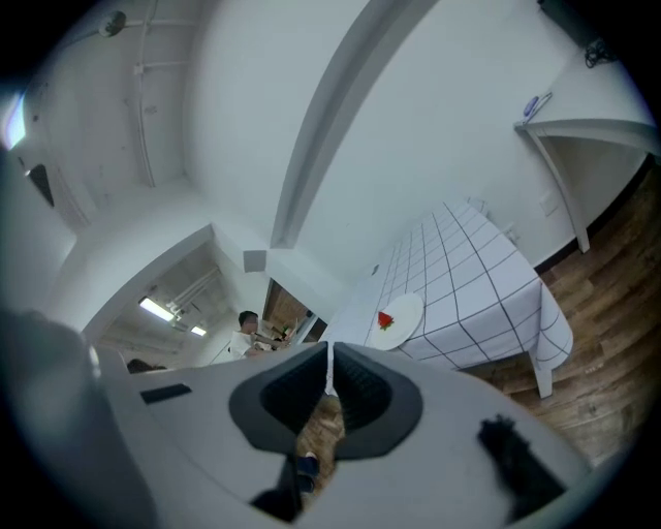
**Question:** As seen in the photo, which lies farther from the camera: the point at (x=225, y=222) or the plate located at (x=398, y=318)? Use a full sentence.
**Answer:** As for the point at (x=225, y=222) and the plate located at (x=398, y=318), the farther away is the point at (x=225, y=222).

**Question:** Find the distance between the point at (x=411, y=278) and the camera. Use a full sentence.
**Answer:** In this image, the depth of the point at (x=411, y=278) is roughly 393 millimetres.

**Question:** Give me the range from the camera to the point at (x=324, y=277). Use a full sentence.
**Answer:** Measured from the camera, the point at (x=324, y=277) is 1282 millimetres away.

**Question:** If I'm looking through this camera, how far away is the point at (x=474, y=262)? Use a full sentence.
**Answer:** The z-distance from the camera to the point at (x=474, y=262) is 217 millimetres.

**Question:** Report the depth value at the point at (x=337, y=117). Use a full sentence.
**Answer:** The point at (x=337, y=117) appears at a camera distance of 556 millimetres.

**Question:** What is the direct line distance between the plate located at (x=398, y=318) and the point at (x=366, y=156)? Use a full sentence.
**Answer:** The point at (x=366, y=156) lies at a distance from the plate located at (x=398, y=318) of about 671 millimetres.

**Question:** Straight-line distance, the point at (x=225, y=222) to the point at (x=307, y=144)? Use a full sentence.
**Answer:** The direct distance between the point at (x=225, y=222) and the point at (x=307, y=144) works out to 1003 millimetres.

